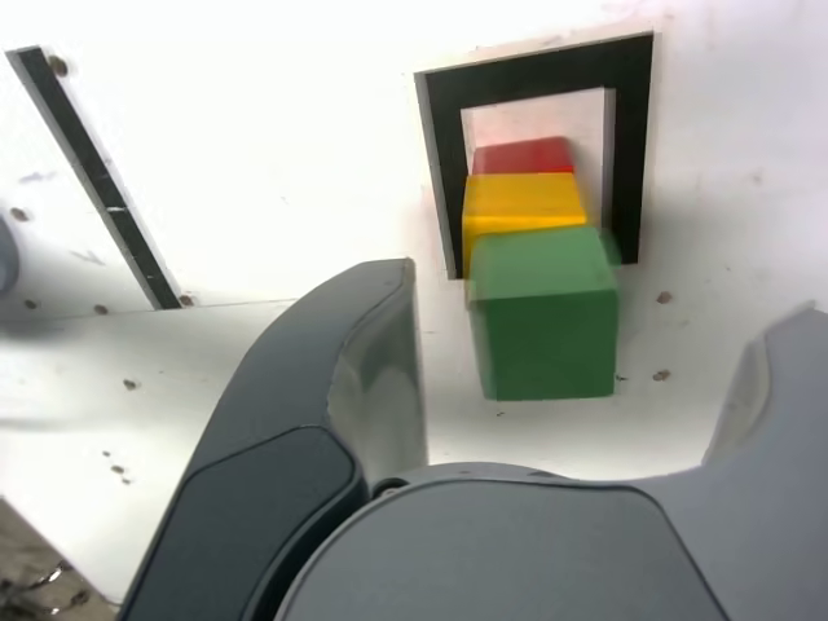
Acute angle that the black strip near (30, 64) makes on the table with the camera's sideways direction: 78 degrees
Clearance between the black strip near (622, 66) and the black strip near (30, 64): 170 mm
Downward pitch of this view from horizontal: 54 degrees
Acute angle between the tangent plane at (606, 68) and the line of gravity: 89 degrees
